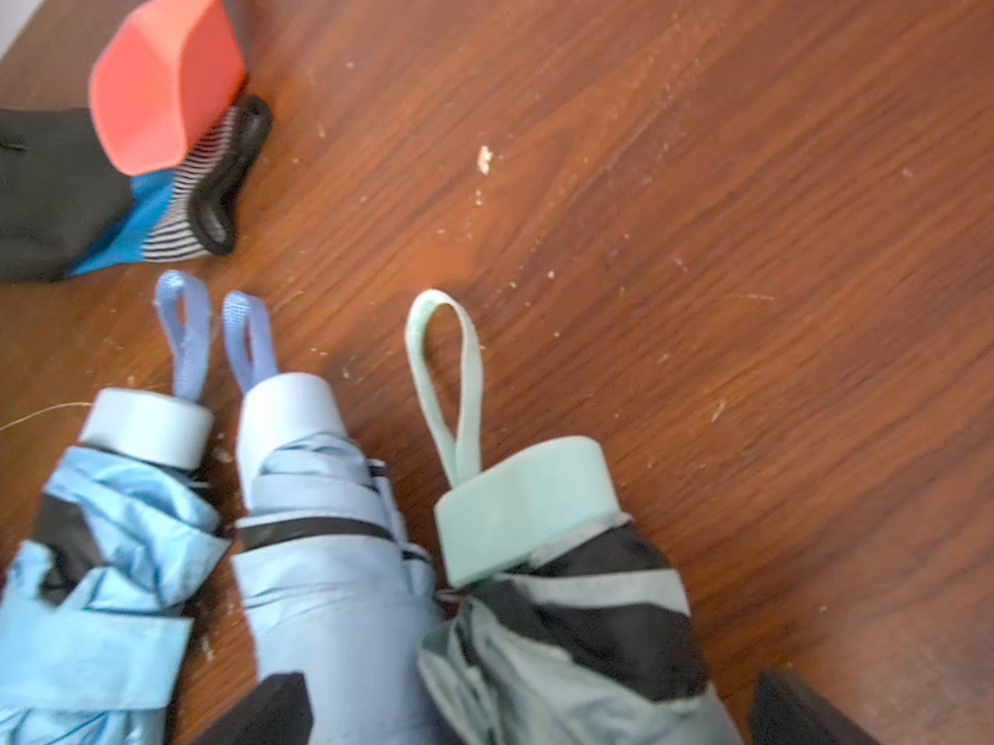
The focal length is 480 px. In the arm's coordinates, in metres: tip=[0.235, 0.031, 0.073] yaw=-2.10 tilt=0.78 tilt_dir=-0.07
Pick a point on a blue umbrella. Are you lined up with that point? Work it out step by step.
Blue umbrella: pixel (52, 717)
Where the gripper would land if it went straight down: (530, 689)
Gap right in the image ~ -0.190 m
Gap up in the image ~ -0.030 m
Image right, in the arm's axes = (cos(yaw), sin(yaw)) = (cos(-2.10), sin(-2.10)) = (-0.505, -0.863)
Image up, in the arm's axes = (-sin(yaw), cos(yaw)) = (0.863, -0.505)
Move = gap right * image right + gap up * image up = -0.190 * (-0.505, -0.863) + (-0.030) * (0.863, -0.505) = (0.070, 0.179) m
Goal = tip + move = (0.235, 0.031) + (0.070, 0.179) = (0.305, 0.210) m
Distance to move = sqrt(0.070**2 + 0.179**2) = 0.192 m
Lined up (within 0.02 m)? 0.192 >= 0.02, so no
